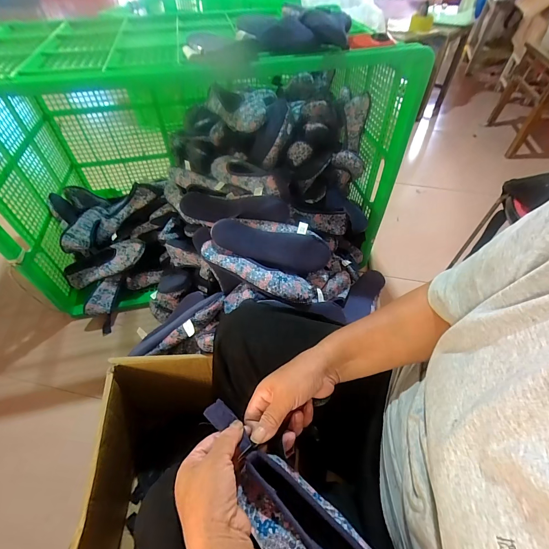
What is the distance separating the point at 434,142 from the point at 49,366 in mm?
2037

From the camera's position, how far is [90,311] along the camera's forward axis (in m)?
0.927

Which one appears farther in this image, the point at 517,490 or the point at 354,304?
the point at 354,304

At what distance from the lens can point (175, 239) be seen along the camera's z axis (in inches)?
34.75

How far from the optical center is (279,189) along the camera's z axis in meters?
0.777

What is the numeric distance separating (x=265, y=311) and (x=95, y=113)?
1.051 meters

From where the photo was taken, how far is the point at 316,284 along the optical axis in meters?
0.761

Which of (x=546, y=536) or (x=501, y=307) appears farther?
(x=501, y=307)

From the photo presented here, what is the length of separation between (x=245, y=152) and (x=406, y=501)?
0.972 metres

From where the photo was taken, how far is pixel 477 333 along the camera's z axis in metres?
0.286

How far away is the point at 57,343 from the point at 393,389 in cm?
98.6

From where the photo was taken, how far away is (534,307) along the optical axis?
234 millimetres

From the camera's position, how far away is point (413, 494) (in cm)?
30.7

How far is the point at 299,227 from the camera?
0.699 m

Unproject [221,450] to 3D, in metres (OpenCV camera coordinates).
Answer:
(-0.054, 0.181, 0.310)

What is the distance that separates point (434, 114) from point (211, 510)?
231.5cm

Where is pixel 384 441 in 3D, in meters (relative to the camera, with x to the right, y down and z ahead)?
(0.136, 0.207, 0.374)

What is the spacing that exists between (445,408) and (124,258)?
931 mm

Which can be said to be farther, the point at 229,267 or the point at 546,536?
the point at 229,267

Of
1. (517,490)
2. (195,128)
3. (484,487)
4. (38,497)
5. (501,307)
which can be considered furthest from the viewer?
(195,128)

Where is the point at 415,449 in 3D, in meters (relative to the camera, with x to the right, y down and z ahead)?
(0.152, 0.188, 0.325)

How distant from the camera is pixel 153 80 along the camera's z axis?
38.64 inches

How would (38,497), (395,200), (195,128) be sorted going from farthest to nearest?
1. (395,200)
2. (195,128)
3. (38,497)
